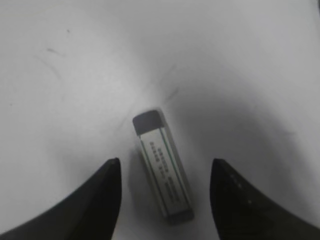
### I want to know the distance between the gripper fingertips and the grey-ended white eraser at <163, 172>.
About 0.012 metres.

